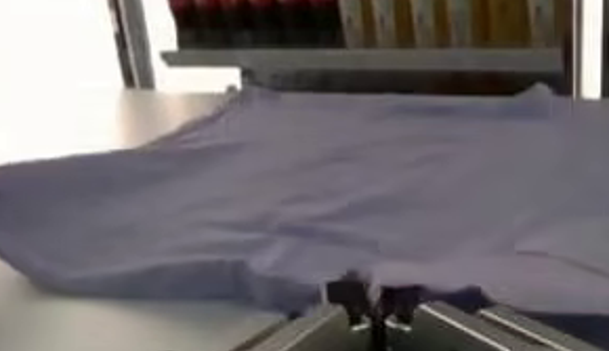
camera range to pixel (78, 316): 42 cm
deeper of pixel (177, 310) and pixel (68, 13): pixel (68, 13)
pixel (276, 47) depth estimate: 141 cm
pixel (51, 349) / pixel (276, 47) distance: 108 cm
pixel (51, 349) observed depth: 39 cm
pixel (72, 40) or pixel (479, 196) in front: pixel (479, 196)
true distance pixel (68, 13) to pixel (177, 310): 232 cm
